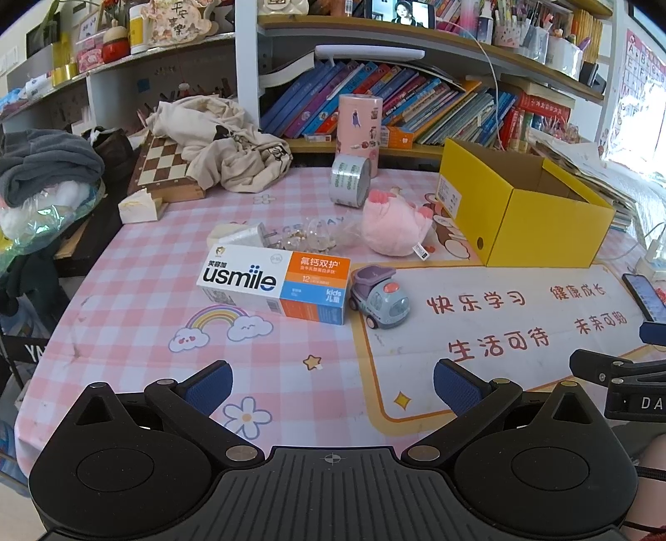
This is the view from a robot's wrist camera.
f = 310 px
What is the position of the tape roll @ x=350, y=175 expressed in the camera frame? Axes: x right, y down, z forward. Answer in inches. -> (0.9, -6.4, 17.0)
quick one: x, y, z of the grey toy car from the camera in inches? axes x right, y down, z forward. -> (1.6, 0.4, 11.1)
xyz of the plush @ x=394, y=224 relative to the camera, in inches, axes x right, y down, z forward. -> (2.6, -2.9, 13.6)
